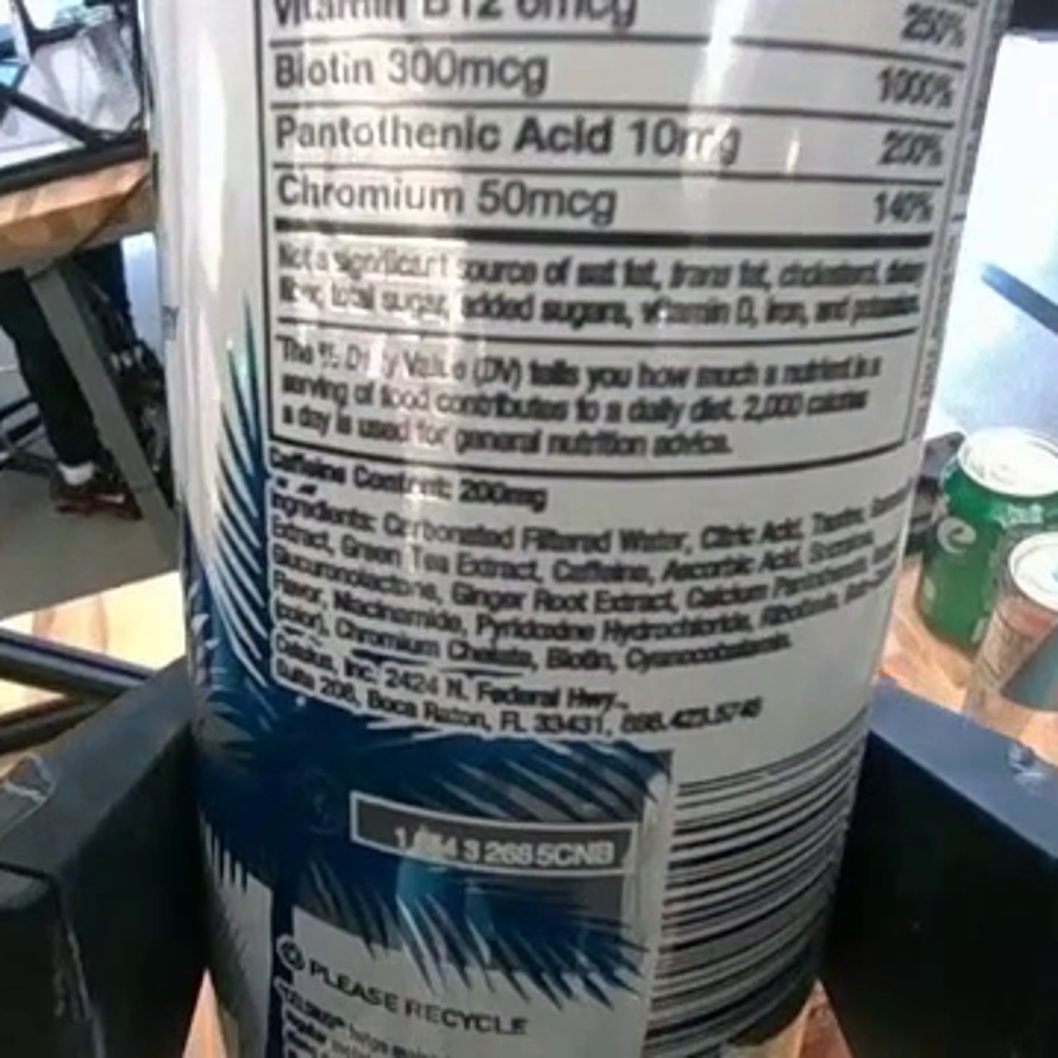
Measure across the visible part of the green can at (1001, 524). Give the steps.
Actual span ≈ 12.6 cm
Opposite edges: (970, 645), (1026, 431)
Apparent span = sqrt((1026 - 970)^2 + (645 - 431)^2) = 221 px
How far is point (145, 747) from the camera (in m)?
0.077
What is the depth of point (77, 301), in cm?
146.6
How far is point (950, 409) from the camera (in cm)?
193.1
